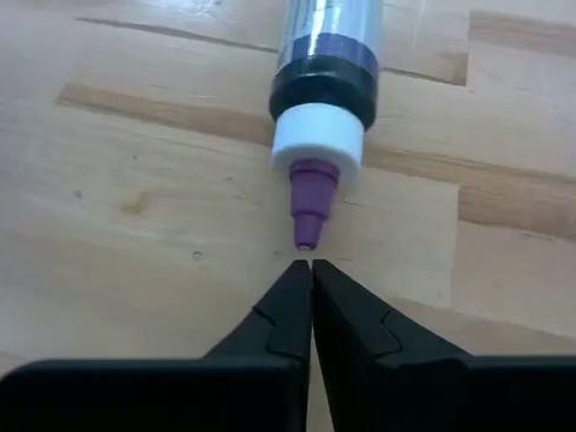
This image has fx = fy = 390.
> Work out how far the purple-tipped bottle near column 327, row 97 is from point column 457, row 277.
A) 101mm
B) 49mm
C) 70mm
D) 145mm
C)
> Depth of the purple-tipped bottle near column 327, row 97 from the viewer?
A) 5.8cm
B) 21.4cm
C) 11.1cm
C)
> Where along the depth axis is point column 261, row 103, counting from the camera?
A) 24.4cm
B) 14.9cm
B)
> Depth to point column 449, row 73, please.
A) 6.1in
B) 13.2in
A)
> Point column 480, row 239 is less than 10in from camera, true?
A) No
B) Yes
B)
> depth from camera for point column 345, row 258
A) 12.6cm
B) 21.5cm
A)
